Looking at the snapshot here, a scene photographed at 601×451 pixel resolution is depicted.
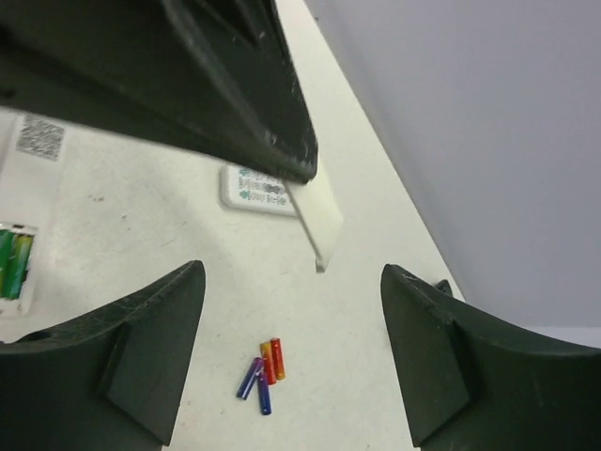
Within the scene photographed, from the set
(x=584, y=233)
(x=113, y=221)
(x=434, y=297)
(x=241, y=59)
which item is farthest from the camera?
(x=584, y=233)

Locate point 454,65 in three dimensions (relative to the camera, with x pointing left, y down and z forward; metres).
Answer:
(-0.230, -0.234, 0.540)

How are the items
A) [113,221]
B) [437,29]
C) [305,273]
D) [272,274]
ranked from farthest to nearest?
[437,29], [305,273], [272,274], [113,221]

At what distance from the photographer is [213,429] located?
0.34 meters

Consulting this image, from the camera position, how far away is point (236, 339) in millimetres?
378

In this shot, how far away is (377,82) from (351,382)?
47.2 centimetres

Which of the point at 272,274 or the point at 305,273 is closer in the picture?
the point at 272,274

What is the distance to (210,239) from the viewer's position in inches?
14.89

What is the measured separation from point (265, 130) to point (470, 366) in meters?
0.07

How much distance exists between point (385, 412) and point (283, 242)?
11.45 inches

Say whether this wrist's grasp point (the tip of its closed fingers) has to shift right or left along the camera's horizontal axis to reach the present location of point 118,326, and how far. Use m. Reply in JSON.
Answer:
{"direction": "left", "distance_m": 0.037}

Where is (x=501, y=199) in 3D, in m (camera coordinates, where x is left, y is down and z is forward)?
(-0.346, -0.042, 0.624)

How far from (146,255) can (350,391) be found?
12.42 inches

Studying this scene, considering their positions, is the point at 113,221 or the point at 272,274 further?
the point at 272,274

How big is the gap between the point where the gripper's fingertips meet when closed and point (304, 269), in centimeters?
31.4

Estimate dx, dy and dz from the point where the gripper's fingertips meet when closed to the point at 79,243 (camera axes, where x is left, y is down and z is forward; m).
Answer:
(0.174, -0.003, 0.146)

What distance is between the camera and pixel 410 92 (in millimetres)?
600

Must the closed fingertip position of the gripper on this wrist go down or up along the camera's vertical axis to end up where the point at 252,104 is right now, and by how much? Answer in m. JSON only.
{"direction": "up", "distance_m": 0.044}

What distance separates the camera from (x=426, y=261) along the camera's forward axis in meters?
0.67

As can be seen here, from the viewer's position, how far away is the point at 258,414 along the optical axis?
380mm

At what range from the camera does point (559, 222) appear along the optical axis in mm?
593

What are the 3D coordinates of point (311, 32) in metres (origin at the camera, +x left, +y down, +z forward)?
(-0.019, -0.291, 0.558)

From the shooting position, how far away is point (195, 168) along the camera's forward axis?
14.96 inches

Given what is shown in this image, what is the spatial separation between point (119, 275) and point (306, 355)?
233 millimetres

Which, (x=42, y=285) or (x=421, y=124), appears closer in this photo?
(x=42, y=285)

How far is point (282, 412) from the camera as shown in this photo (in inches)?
15.73

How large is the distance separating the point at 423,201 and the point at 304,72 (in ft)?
1.11
